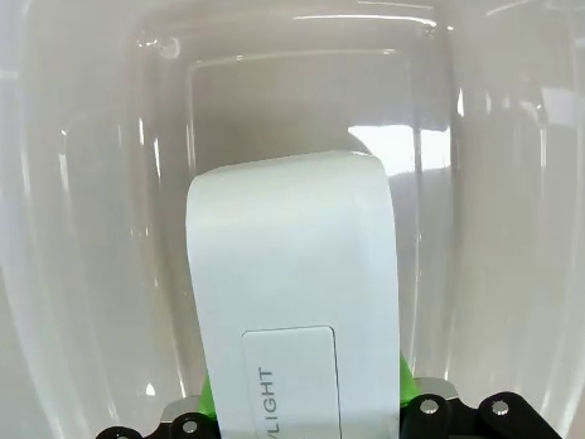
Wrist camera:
Depth of the spot at (x=193, y=254) from the viewer in millimeters?
97

Depth of the spot at (x=358, y=174) from the viewer in millimeters?
97

Depth of the spot at (x=267, y=251) from the viewer in millimeters?
97

Depth of the bare clock at pixel (x=298, y=300) from the viewer in millimeters?
99

Depth of the spot at (x=198, y=149) from the viewer in millimeters?
231

Depth of the spot at (x=122, y=40) from the viewer in millimeters?
214

How much depth separates the spot at (x=425, y=80) from the spot at (x=469, y=356) in millimeters?
38

